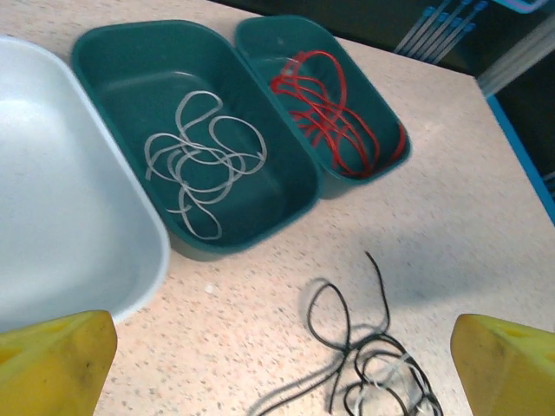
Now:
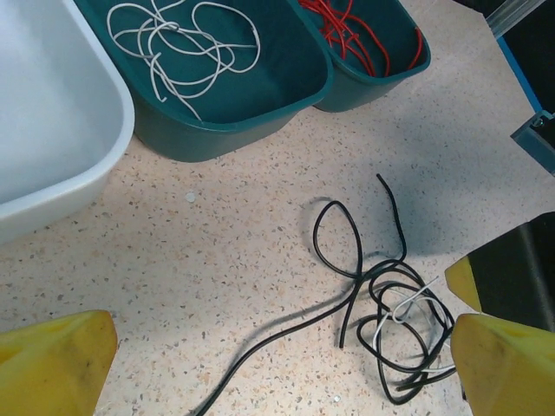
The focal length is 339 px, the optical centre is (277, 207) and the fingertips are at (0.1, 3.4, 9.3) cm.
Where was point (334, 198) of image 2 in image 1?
[327, 279]
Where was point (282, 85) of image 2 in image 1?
[282, 184]
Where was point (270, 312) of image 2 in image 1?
[272, 383]
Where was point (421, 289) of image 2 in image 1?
[402, 356]
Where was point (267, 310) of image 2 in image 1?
[269, 382]
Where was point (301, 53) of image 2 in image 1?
[298, 163]
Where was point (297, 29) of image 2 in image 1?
[293, 145]
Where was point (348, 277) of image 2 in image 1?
[337, 349]
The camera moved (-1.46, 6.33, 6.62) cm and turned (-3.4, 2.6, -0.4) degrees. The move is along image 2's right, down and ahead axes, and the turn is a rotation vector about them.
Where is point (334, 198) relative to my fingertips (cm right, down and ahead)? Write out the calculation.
Match in image 1: (327, 279)
Lens distortion: small
Without the rotation = (327, 279) rotated by (3.4, -2.6, 0.4) degrees = (310, 258)
Shift in y = 258 - 198 = 60 px
Pixels from centre = 258 - 207 = 51 px
Depth = (focal length * move down - pixels from centre * move ahead) / shift = (339 * 6.33 - 51 * 6.62) / 60 = (2145.87 - 337.62) / 60 = 1808.25 / 60 = 30.1 cm
Right of the camera = (x - centre x) * depth / focal length = (334 - 277) * 30.1 / 339 = 5.1 cm
Down from the camera = (y - centre y) * depth / focal length = (198 - 207) * 30.1 / 339 = -0.8 cm
From the fingertips = (right, down, depth) - fingertips = (5.1, -0.8, 30.1) - (0.1, 3.4, 9.3) = (5.0, -4.2, 20.8) cm
Would the fingertips close on that exact spot? no
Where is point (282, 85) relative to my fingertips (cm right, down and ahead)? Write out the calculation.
Match in image 1: (282, 184)
Lens distortion: small
Without the rotation = (282, 184) rotated by (3.4, -2.6, 0.4) degrees = (267, 164)
Shift in y = 164 - 85 = 79 px
Pixels from centre = 164 - 207 = -43 px
Depth = (focal length * move down - pixels from centre * move ahead) / shift = (339 * 6.33 - (-43) * 6.62) / 79 = (2145.87 - (-284.66)) / 79 = 2430.53 / 79 = 30.8 cm
Right of the camera = (x - centre x) * depth / focal length = (282 - 277) * 30.8 / 339 = 0.5 cm
Down from the camera = (y - centre y) * depth / focal length = (85 - 207) * 30.8 / 339 = -11.1 cm
From the fingertips = (right, down, depth) - fingertips = (0.5, -11.1, 30.8) - (0.1, 3.4, 9.3) = (0.4, -14.5, 21.5) cm
Would the fingertips close on that exact spot? no
